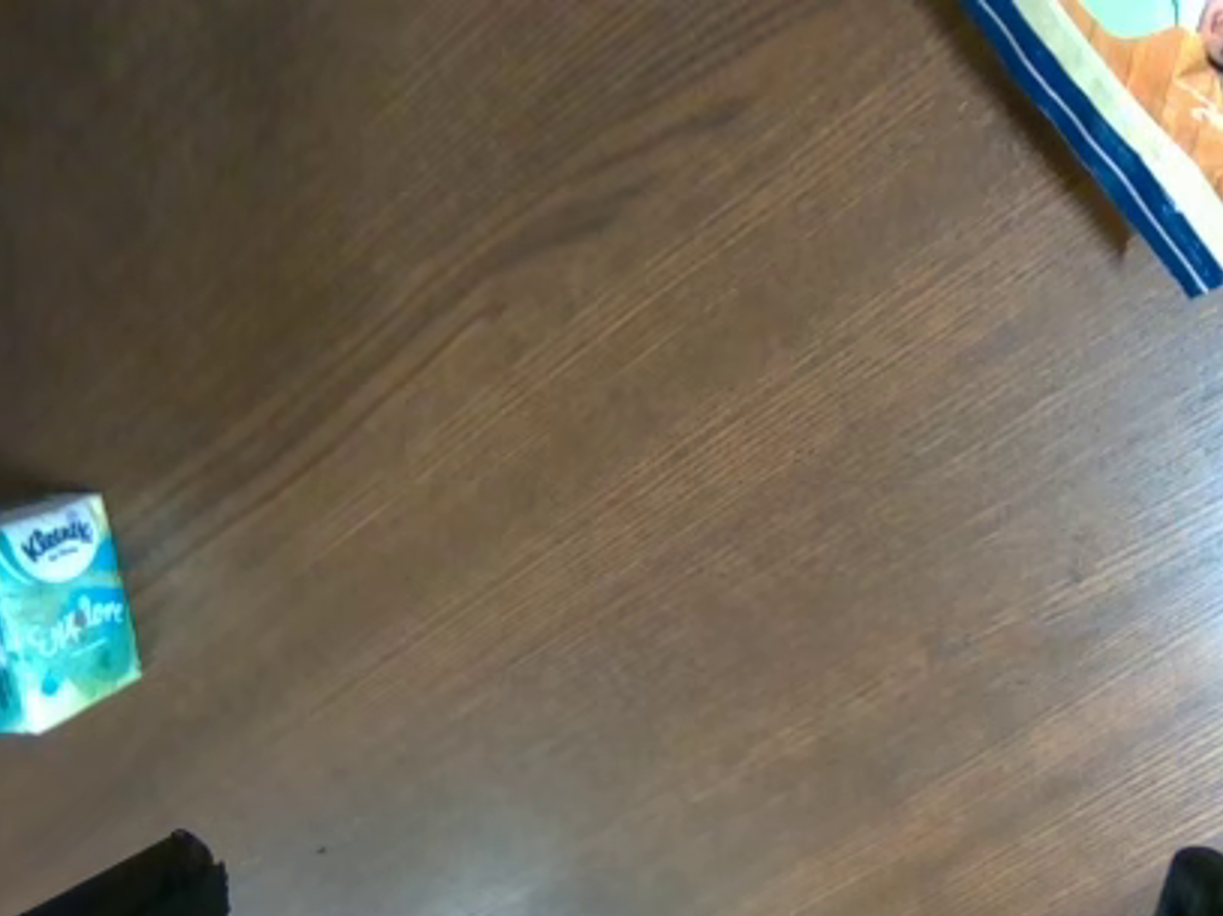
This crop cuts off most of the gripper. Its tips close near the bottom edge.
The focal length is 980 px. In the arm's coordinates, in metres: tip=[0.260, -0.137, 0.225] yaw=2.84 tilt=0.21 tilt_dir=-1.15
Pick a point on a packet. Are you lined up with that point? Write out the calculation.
Packet: at (28, 560)
Spot straight below the gripper: (789, 453)
Gap right in the picture ≈ -0.254 m
Gap up in the picture ≈ -0.038 m
Picture right, in the arm's axes = (cos(yaw), sin(yaw)) = (cos(2.84), sin(2.84)) = (-0.955, 0.297)
Picture up, in the arm's axes = (-sin(yaw), cos(yaw)) = (-0.297, -0.955)
Move = gap right · picture right + gap up · picture up = -0.254 · (-0.955, 0.297) + (-0.038) · (-0.297, -0.955) = (0.254, -0.039) m
Goal = tip + move = (0.260, -0.137) + (0.254, -0.039) = (0.514, -0.176) m
Distance to move = √(0.254² + (-0.039)²) = 0.257 m
Lined up (within 0.02 m)? 0.257 ≥ 0.02, so no
